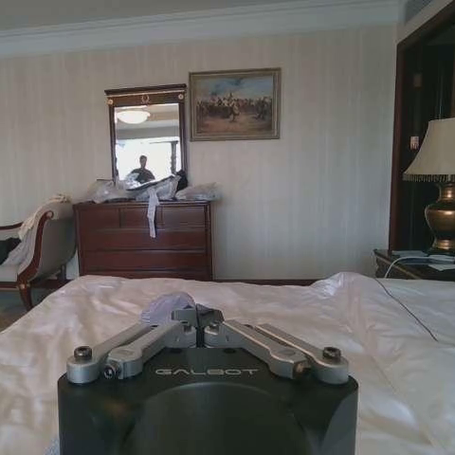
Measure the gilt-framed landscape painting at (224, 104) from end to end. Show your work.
Real span ≈ 79.0 cm
Edge pixels: (191, 105), (279, 103)
Apparent span = √((279 − 191)² + (105 − 103)²) = 88 px
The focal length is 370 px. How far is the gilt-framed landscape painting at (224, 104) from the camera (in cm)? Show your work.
Depth = focal length × real span / apparent span = 370 × 79.0 / 88 = 332.2 cm
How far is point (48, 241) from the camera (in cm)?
309.1
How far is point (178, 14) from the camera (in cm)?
330.0
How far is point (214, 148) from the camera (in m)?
3.445
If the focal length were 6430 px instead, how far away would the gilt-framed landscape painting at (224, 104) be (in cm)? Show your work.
Depth = focal length × real span / apparent span = 6430 × 79.0 / 88 = 5772.4 cm
